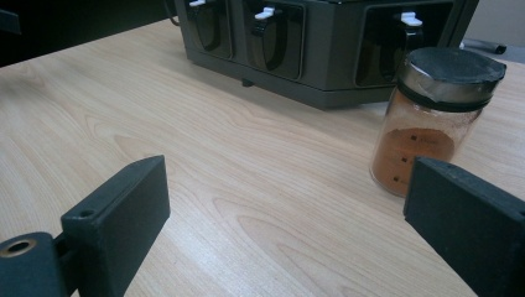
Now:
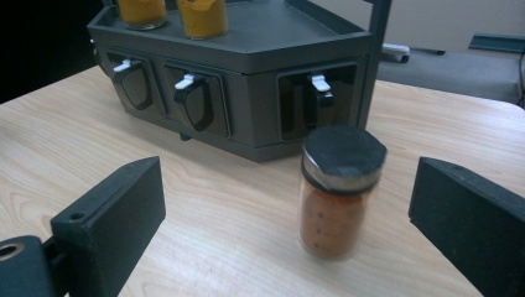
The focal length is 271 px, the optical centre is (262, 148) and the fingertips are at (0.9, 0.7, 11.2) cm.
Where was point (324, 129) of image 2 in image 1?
[427, 49]
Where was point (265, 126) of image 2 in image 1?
[340, 67]
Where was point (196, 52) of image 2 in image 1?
out of view
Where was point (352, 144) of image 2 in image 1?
[462, 60]
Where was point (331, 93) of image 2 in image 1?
[421, 30]
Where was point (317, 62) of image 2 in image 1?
out of view
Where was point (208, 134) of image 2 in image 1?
[276, 75]
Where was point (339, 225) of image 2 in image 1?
[432, 150]
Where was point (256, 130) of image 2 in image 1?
[330, 70]
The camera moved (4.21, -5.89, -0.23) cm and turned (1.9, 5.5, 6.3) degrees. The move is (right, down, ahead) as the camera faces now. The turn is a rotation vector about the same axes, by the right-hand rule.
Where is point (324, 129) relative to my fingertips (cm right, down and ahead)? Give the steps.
Same point in image 1: (427, 49)
Lens distortion: small
Without the rotation = (427, 49) rotated by (-1.9, -5.5, -6.3) degrees = (381, 49)
Shift in y = 49 − 129 = -80 px
Pixels from centre = 49 − 148 = -99 px
Depth = (focal length × move down − pixels from centre × move ahead) / shift = (271 × (-5.89) − (-99) × (-0.23)) / (-80) = (-1596.19 − 22.77) / (-80) = -1618.96 / (-80) = 20.2 cm
Right of the camera = (x − centre x) × depth / focal length = (324 − 262) × 20.2 / 271 = 4.6 cm
Down from the camera = (y − centre y) × depth / focal length = (129 − 148) × 20.2 / 271 = -1.4 cm
Offset = (right, down, depth) − fingertips = (4.6, -1.4, 20.2) − (0.9, 0.7, 11.2) = (3.7, -2.1, 9.0) cm
Between the fingers? no
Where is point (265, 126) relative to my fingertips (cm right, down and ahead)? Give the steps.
Same point in image 1: (340, 67)
Lens distortion: small
Without the rotation = (340, 67) rotated by (-1.9, -5.5, -6.3) degrees = (303, 72)
Shift in y = 72 − 126 = -54 px
Pixels from centre = 72 − 148 = -76 px
Depth = (focal length × move down − pixels from centre × move ahead) / shift = (271 × (-5.89) − (-76) × (-0.23)) / (-54) = (-1596.19 − 17.48) / (-54) = -1613.67 / (-54) = 29.9 cm
Right of the camera = (x − centre x) × depth / focal length = (265 − 262) × 29.9 / 271 = 0.3 cm
Down from the camera = (y − centre y) × depth / focal length = (126 − 148) × 29.9 / 271 = -2.4 cm
Offset = (right, down, depth) − fingertips = (0.3, -2.4, 29.9) − (0.9, 0.7, 11.2) = (-0.6, -3.1, 18.7) cm
Between the fingers? no
